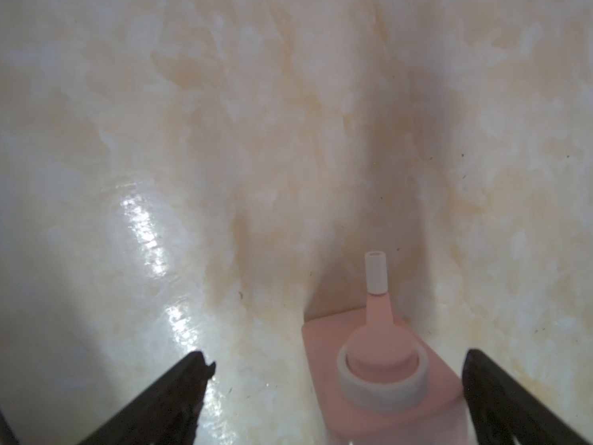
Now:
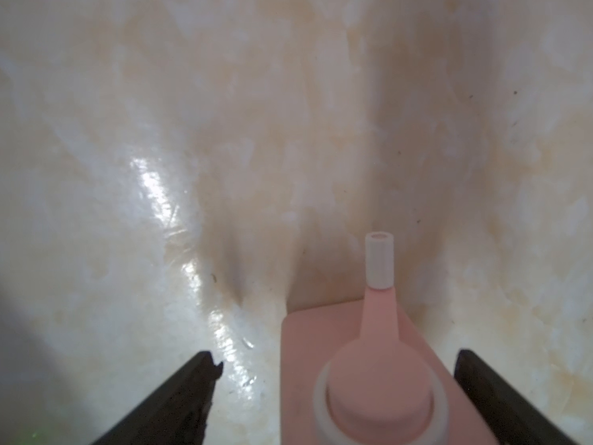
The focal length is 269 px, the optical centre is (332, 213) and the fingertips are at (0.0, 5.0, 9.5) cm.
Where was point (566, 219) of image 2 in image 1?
[511, 247]
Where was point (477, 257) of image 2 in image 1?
[445, 278]
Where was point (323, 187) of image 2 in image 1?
[326, 224]
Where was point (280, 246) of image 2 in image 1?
[294, 270]
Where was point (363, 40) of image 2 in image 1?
[354, 121]
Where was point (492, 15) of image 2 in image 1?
[442, 104]
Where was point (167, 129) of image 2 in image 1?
[214, 182]
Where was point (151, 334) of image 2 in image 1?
[187, 344]
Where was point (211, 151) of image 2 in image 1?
[245, 198]
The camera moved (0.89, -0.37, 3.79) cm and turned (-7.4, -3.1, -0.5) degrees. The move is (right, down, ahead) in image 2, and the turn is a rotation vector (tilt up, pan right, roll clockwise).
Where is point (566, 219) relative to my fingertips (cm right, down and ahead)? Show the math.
In image 1: (511, 247)
Lens distortion: small
Corrected for the turn = (511, 247) rotated by (7.4, 3.1, 0.5) degrees = (531, 214)
Parallax in x = 531 - 566 = -35 px
Pixels from centre = 531 - 332 = 199 px
Depth = (focal length * move right - pixels from centre * move ahead) / parallax = (269 * 0.89 - 199 * 3.79) / (-35) = (239.41 - 754.21) / (-35) = -514.8 / (-35) = 14.7 cm
Right of the camera = (x - centre x) * depth / focal length = (566 - 332) * 14.7 / 269 = 12.8 cm
Down from the camera = (y - centre y) * depth / focal length = (219 - 213) * 14.7 / 269 = 0.3 cm
Offset = (right, down, depth) - fingertips = (12.8, 0.3, 14.7) - (0.0, 5.0, 9.5) = (12.8, -4.7, 5.2) cm
Between the fingers? no
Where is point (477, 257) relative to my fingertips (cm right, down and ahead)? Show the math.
In image 1: (445, 278)
Lens distortion: small
Corrected for the turn = (445, 278) rotated by (7.4, 3.1, 0.5) degrees = (459, 244)
Parallax in x = 459 - 477 = -18 px
Pixels from centre = 459 - 332 = 127 px
Depth = (focal length * move right - pixels from centre * move ahead) / parallax = (269 * 0.89 - 127 * 3.79) / (-18) = (239.41 - 481.33) / (-18) = -241.92 / (-18) = 13.4 cm
Right of the camera = (x - centre x) * depth / focal length = (477 - 332) * 13.4 / 269 = 7.2 cm
Down from the camera = (y - centre y) * depth / focal length = (257 - 213) * 13.4 / 269 = 2.2 cm
Offset = (right, down, depth) - fingertips = (7.2, 2.2, 13.4) - (0.0, 5.0, 9.5) = (7.2, -2.8, 3.9) cm
Between the fingers? no
